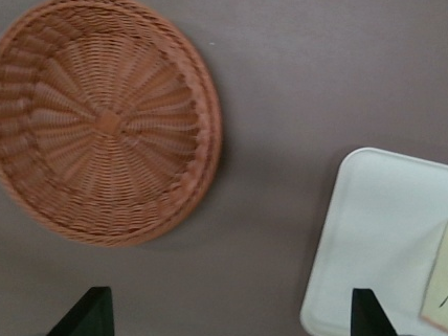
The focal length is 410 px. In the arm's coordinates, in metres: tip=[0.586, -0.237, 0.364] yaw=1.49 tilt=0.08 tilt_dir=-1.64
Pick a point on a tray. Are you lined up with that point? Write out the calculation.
Tray: at (394, 201)
Where the gripper would land: (276, 156)
Gap right in the picture ≈ 0.148 m
Gap up in the picture ≈ -0.056 m
Picture right, in the arm's axes = (cos(yaw), sin(yaw)) = (cos(1.49), sin(1.49)) = (0.081, 0.997)
Picture up, in the arm's axes = (-sin(yaw), cos(yaw)) = (-0.997, 0.081)
Move = gap right × picture right + gap up × picture up = 0.148 × (0.081, 0.997) + (-0.056) × (-0.997, 0.081) = (0.068, 0.143) m
Target = tip + move = (0.586, -0.237) + (0.068, 0.143) = (0.654, -0.094) m
Length of the move = √(0.068² + 0.143²) = 0.158 m
Lined up (within 0.02 m)? 0.158 ≥ 0.02, so no
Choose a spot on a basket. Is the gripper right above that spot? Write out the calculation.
Basket: at (101, 114)
Where the gripper would land: (276, 156)
Gap right in the picture ≈ -0.218 m
Gap up in the picture ≈ 0.057 m
Picture right, in the arm's axes = (cos(yaw), sin(yaw)) = (cos(1.49), sin(1.49)) = (0.081, 0.997)
Picture up, in the arm's axes = (-sin(yaw), cos(yaw)) = (-0.997, 0.081)
Move = gap right × picture right + gap up × picture up = -0.218 × (0.081, 0.997) + 0.057 × (-0.997, 0.081) = (-0.074, -0.213) m
Target = tip + move = (0.586, -0.237) + (-0.074, -0.213) = (0.512, -0.450) m
Length of the move = √((-0.074)² + (-0.213)²) = 0.225 m
Lined up (within 0.02 m)? 0.225 ≥ 0.02, so no
